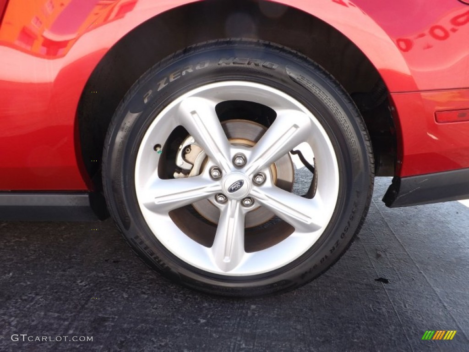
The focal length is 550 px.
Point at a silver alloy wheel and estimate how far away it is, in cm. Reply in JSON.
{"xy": [222, 158], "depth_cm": 138.8}
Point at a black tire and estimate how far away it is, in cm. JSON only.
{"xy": [269, 74], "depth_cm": 130.5}
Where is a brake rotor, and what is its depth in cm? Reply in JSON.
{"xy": [275, 171], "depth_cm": 154.8}
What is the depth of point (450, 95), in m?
1.302
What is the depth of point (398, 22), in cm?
126.5
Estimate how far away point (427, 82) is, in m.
1.291
